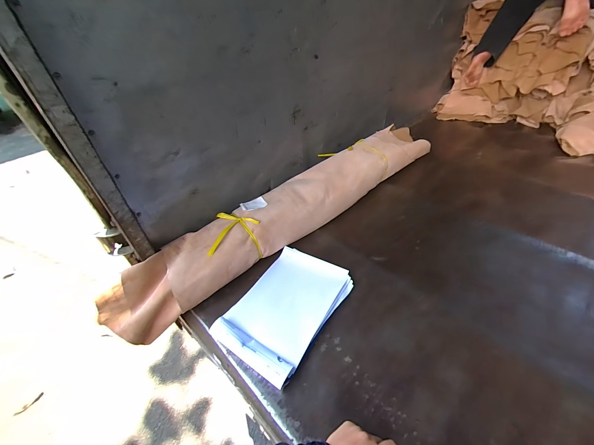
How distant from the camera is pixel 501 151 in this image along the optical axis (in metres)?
1.182

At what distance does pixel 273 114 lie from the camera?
0.781 meters

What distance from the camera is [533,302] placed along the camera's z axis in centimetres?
59.9

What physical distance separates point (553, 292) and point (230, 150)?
2.898 feet

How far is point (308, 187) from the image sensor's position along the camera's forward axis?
0.834m

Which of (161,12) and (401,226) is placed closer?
(161,12)

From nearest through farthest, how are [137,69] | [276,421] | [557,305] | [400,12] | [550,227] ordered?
[276,421] < [137,69] < [557,305] < [550,227] < [400,12]

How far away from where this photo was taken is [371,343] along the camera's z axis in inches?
22.30

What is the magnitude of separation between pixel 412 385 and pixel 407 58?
1.266 m

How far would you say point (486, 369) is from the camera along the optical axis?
51.4cm

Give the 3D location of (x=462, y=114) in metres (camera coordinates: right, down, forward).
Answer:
(0.953, -0.624, 1.489)

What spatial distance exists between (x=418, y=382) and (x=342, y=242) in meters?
0.395

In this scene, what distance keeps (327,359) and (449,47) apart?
5.518 ft

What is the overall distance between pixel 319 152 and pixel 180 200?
55.8 cm

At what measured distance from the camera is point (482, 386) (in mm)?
495

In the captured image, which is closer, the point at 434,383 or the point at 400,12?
the point at 434,383

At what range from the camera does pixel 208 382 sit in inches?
46.93

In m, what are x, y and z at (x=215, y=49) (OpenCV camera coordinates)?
(-0.190, -0.406, 0.606)

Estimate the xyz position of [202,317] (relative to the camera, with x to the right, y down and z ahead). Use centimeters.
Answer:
(-23.0, 23.2, 62.9)

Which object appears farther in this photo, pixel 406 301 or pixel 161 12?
pixel 406 301

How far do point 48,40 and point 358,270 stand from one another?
77.0cm

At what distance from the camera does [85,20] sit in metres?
0.450

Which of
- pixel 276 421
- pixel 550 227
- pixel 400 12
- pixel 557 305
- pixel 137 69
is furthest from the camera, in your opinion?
pixel 400 12
